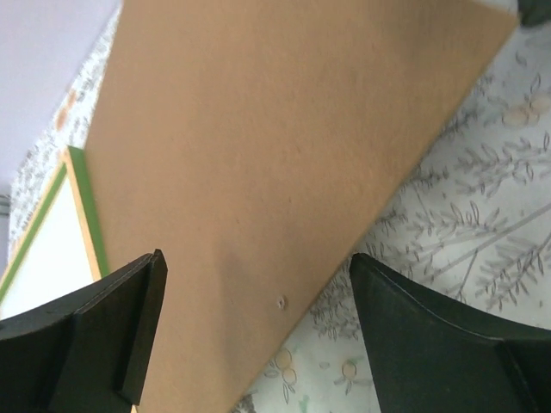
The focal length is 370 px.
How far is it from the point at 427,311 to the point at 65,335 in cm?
7.7

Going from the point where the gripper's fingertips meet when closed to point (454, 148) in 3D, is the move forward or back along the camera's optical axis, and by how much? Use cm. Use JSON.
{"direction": "forward", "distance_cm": 2.7}

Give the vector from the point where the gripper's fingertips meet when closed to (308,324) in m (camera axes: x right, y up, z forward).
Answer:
(0.025, -0.046, 0.058)

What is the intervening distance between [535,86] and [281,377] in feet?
0.625

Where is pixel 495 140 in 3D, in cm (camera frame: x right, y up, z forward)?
(9.6, 2.9, 16.5)

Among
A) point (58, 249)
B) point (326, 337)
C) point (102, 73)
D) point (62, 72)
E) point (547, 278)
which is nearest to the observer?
point (547, 278)

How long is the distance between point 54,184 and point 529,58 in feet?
1.697

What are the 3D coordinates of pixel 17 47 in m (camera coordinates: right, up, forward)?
(-0.361, 0.222, 0.503)

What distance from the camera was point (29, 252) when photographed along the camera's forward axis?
0.526 metres

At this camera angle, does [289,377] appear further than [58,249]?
No

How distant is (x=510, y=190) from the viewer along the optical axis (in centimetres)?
15.7

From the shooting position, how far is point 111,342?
93 mm

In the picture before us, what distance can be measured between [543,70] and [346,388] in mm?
169

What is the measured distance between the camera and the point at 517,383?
5.4 centimetres

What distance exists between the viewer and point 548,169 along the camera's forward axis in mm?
150

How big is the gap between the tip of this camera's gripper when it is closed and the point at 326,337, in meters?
0.078

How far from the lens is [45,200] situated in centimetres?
49.1

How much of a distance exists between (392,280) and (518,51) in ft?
0.424

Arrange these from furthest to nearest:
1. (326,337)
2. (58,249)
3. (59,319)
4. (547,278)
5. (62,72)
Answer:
(62,72) > (58,249) > (326,337) > (547,278) > (59,319)

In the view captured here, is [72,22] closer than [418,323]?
No

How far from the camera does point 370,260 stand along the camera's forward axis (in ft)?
0.428

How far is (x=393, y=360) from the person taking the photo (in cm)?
10.1

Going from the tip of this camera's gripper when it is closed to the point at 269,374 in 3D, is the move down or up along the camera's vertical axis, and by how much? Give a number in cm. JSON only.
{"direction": "down", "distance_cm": 7.9}

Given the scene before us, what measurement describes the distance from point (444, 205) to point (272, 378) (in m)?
0.136

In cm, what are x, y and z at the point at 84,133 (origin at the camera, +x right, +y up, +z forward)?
(-25.9, 9.9, 49.3)

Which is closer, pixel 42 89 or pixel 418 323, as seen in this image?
pixel 418 323

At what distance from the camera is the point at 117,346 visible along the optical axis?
9.7cm
